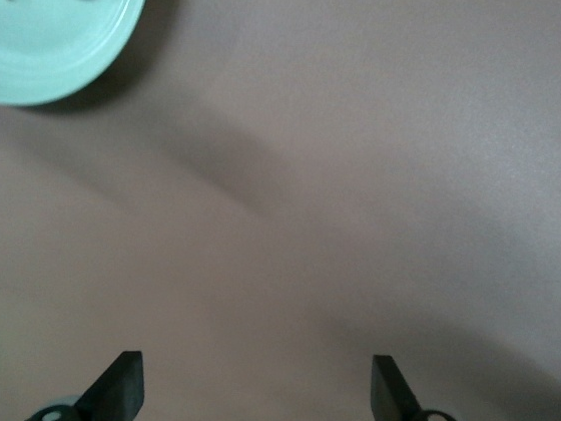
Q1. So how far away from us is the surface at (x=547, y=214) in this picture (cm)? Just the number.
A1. 26.3

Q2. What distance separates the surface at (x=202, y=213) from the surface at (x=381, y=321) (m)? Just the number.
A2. 0.163

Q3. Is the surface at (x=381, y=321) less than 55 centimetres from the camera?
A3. Yes.

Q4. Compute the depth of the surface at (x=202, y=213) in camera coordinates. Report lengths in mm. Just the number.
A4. 287

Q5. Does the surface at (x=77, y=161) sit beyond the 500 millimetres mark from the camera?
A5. No.

